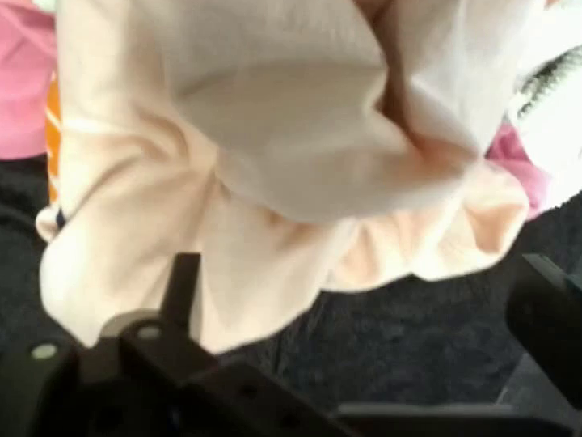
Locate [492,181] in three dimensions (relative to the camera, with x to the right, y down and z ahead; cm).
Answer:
(7.9, -1.5, 24.0)

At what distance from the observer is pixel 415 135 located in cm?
18.6

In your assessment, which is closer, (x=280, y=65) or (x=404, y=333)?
(x=280, y=65)

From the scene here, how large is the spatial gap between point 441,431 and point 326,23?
11.2 centimetres

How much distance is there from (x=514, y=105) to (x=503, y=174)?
96 millimetres

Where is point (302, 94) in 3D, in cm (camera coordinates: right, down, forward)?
(0.3, -3.6, 17.0)

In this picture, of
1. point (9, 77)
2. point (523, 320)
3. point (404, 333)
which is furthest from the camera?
point (404, 333)

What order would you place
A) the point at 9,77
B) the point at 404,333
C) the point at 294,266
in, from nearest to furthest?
the point at 294,266, the point at 9,77, the point at 404,333

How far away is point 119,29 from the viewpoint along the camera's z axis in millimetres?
169

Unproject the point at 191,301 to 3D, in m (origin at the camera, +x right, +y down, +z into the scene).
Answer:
(-0.022, 0.019, 0.133)

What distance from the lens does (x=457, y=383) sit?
0.52 meters

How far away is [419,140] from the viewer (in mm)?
186

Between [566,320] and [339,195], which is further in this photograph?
[339,195]

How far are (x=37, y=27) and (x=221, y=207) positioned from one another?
0.12 metres

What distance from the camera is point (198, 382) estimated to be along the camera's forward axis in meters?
0.09

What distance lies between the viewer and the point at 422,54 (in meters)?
0.17

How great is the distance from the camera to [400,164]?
0.18m

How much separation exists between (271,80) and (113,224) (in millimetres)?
70

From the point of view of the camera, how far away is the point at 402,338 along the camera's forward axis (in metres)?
0.47

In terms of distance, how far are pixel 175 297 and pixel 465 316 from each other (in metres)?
0.38

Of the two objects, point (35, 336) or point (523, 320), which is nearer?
point (523, 320)

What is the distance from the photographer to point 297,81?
0.556ft

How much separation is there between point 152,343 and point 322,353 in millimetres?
359
